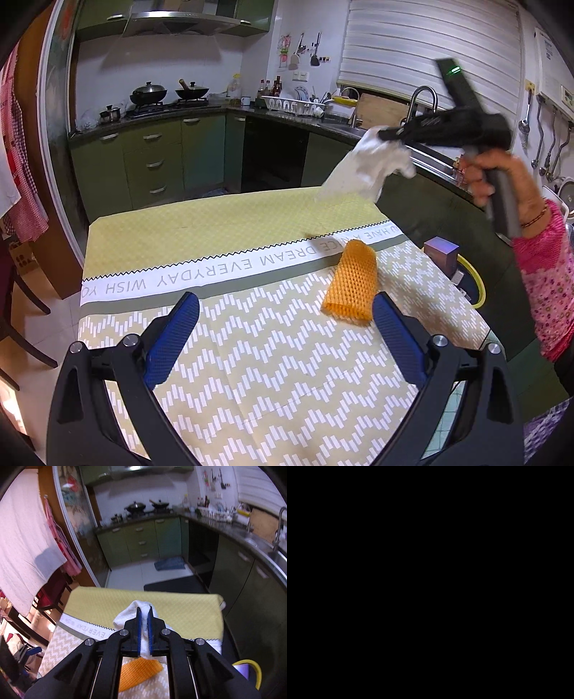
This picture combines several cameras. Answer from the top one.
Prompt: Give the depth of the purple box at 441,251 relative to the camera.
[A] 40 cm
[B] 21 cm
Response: A

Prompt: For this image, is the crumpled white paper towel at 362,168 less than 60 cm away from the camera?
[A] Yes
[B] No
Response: A

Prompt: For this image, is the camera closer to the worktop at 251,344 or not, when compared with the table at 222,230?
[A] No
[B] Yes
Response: B

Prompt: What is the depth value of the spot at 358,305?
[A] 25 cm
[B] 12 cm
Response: A

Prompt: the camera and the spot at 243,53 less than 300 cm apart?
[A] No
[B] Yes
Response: B

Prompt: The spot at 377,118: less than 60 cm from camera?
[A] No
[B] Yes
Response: A

